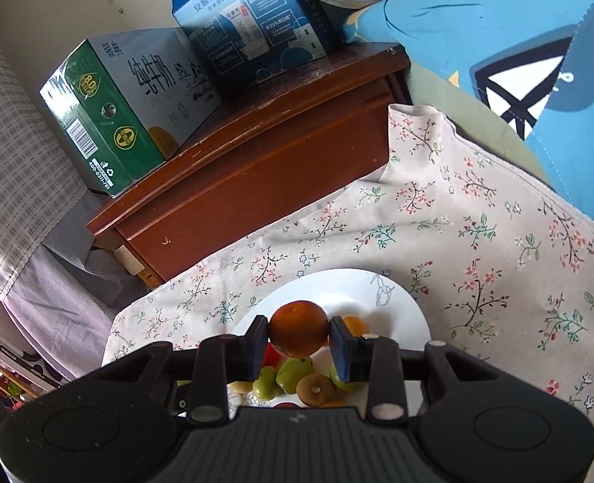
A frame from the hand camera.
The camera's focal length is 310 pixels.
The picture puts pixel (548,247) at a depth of 17.5 cm.
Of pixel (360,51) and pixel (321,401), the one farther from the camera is pixel (360,51).
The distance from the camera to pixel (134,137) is 32.2 cm.
